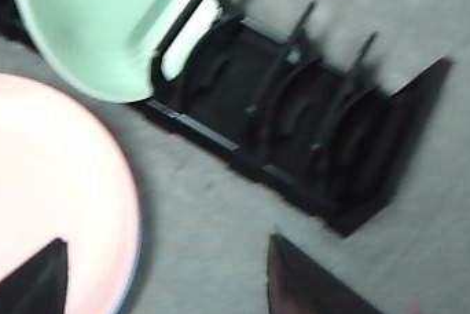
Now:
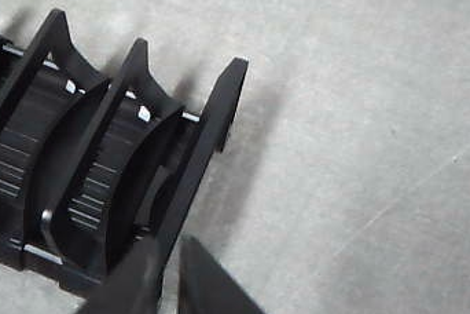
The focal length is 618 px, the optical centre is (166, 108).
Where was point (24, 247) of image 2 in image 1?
[263, 166]
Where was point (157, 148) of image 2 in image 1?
[360, 112]
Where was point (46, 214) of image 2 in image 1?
[316, 140]
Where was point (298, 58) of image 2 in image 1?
[459, 63]
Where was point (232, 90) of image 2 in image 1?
[443, 77]
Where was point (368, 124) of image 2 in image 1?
out of view
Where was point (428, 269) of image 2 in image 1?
out of view
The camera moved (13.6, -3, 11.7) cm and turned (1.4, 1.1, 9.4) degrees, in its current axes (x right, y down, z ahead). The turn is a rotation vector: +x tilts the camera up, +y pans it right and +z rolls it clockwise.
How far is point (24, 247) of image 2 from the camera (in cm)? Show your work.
Match in image 1: (263, 166)
Lens distortion: small
Without the rotation = (263, 166) rotated by (-1.4, -1.1, -9.4) degrees = (261, 165)
Parallax in x = 261 - 24 = 237 px
Pixels from centre = 261 - 166 = 95 px
Depth = (focal length * move right - pixels from centre * move ahead) / parallax = (618 * 13.6 - 95 * 11.7) / 237 = (8404.8 - 1111.5) / 237 = 7293.3 / 237 = 30.8 cm
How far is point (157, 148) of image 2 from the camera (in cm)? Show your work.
Match in image 1: (360, 112)
Lens distortion: small
Without the rotation = (360, 112) rotated by (-1.4, -1.1, -9.4) degrees = (346, 96)
Parallax in x = 346 - 157 = 189 px
Pixels from centre = 346 - 166 = 180 px
Depth = (focal length * move right - pixels from centre * move ahead) / parallax = (618 * 13.6 - 180 * 11.7) / 189 = (8404.8 - 2106) / 189 = 6298.8 / 189 = 33.3 cm
